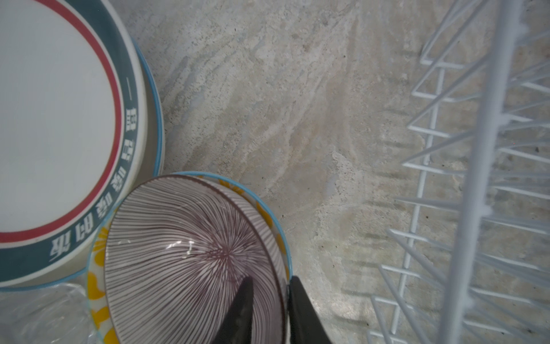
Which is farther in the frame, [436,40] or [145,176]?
[436,40]

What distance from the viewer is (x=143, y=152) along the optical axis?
122mm

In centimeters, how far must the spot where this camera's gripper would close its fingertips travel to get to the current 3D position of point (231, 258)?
4.9

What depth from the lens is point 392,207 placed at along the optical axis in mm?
172

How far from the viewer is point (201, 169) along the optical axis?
0.168m

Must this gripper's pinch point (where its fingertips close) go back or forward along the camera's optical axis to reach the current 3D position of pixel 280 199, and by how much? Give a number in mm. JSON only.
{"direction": "forward", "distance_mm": 75}

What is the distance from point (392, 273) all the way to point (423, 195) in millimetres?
71

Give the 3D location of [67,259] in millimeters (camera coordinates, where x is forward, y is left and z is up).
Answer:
(119, 126, -48)

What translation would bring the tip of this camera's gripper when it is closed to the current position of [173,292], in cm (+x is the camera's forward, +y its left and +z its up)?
(3.8, 6.6, -2.4)

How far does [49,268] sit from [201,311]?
3.80 inches

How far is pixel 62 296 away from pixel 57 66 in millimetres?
175

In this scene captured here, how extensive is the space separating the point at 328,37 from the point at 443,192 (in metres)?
0.165

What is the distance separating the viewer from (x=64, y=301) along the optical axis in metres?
0.166

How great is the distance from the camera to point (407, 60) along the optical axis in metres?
0.171

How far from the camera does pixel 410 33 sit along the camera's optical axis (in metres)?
0.171

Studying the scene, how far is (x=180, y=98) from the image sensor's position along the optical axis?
16.6 centimetres

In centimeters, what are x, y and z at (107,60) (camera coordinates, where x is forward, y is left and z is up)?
(12.7, 10.8, 7.2)

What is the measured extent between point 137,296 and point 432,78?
282 millimetres

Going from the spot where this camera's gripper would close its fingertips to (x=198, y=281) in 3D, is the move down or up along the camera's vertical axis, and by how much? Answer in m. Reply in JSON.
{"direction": "down", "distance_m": 0.018}

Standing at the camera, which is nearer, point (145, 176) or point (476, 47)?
point (145, 176)

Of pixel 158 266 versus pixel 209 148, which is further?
pixel 209 148

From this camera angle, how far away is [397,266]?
173 millimetres

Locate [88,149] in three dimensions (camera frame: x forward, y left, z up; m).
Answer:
(0.134, 0.127, 0.018)

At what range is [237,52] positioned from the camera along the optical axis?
16.7 centimetres

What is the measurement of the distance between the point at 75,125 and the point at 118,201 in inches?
2.66
